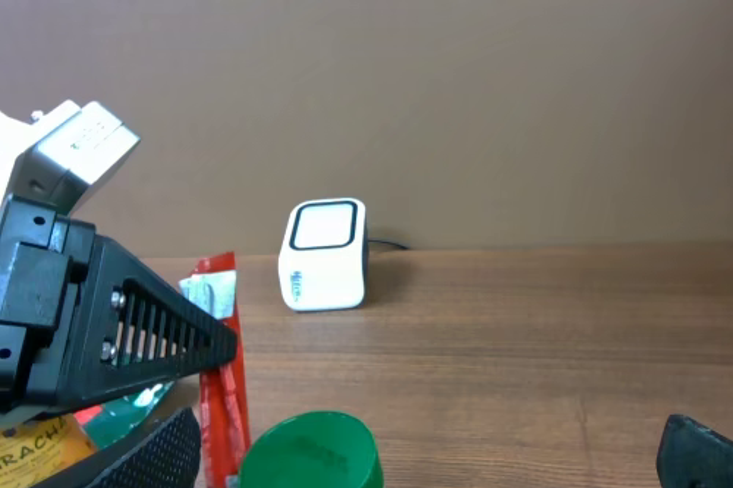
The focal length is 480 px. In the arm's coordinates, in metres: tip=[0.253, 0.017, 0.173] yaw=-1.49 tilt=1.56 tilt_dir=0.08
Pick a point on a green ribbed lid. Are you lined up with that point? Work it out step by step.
Green ribbed lid: at (311, 484)
Spot straight below the gripper: below the picture
Gap right in the picture ≈ -0.060 m
Gap up in the picture ≈ 0.078 m
Picture right, in the arm's axes = (cos(yaw), sin(yaw)) = (cos(-1.49), sin(-1.49)) = (0.081, -0.997)
Picture up, in the arm's axes = (-sin(yaw), cos(yaw)) = (0.997, 0.081)
Move = gap right × picture right + gap up × picture up = -0.060 × (0.081, -0.997) + 0.078 × (0.997, 0.081) = (0.073, 0.066) m
Target = tip + move = (0.253, 0.017) + (0.073, 0.066) = (0.326, 0.083) m
Distance to move = √(0.073² + 0.066²) = 0.098 m
Lined up (within 0.02 m)? 0.098 ≥ 0.02, so no
